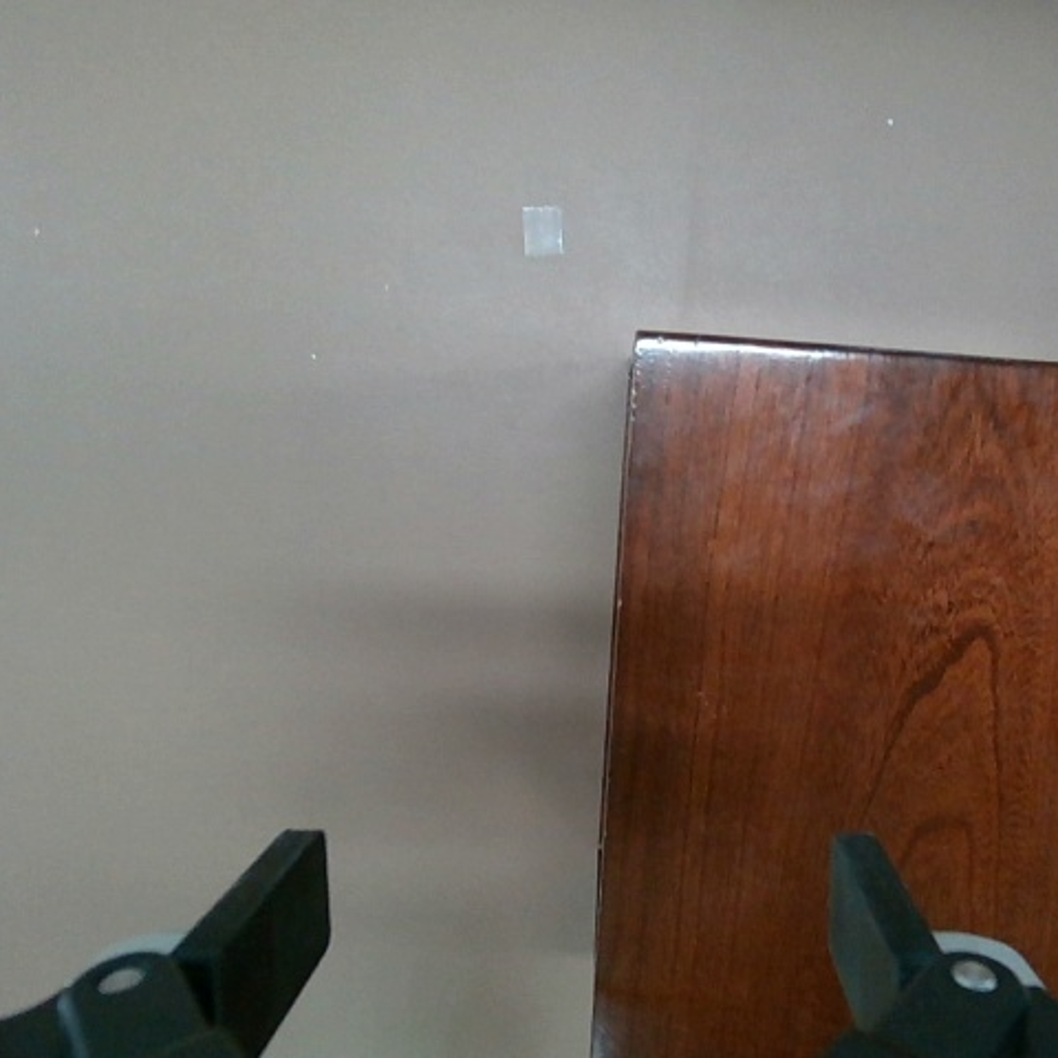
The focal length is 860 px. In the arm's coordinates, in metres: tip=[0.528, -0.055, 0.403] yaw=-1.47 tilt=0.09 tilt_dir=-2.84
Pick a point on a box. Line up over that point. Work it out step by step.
Box: pixel (893, 662)
Going straight down, the gripper lands at: (608, 524)
Offset right in the image ≈ 0.126 m
Offset up in the image ≈ -0.030 m
Image right, in the arm's axes = (cos(yaw), sin(yaw)) = (cos(-1.47), sin(-1.47)) = (0.101, -0.995)
Image up, in the arm's axes = (-sin(yaw), cos(yaw)) = (0.995, 0.101)
Move = offset right · image right + offset up · image up = 0.126 · (0.101, -0.995) + (-0.030) · (0.995, 0.101) = (-0.017, -0.128) m
New position = tip + move = (0.528, -0.055) + (-0.017, -0.128) = (0.511, -0.183) m
Distance to move = √((-0.017)² + (-0.128)²) = 0.129 m
Already lined up (within 0.02 m)? 0.129 ≥ 0.02, so no
